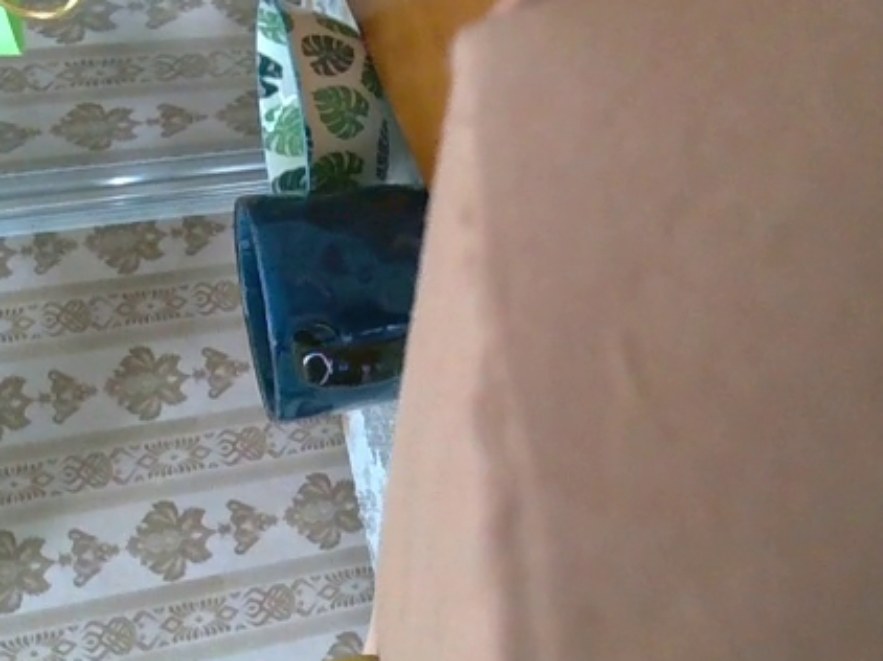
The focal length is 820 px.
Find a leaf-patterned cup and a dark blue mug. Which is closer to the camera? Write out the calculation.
Leaf-patterned cup: pixel (321, 93), depth ≈ 33.3 cm
Dark blue mug: pixel (325, 260), depth ≈ 28.5 cm
Depths: 28.5 < 33.3
Closer: dark blue mug
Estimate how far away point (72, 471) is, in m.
0.703
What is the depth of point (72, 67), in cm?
60.2
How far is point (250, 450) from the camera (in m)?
0.735
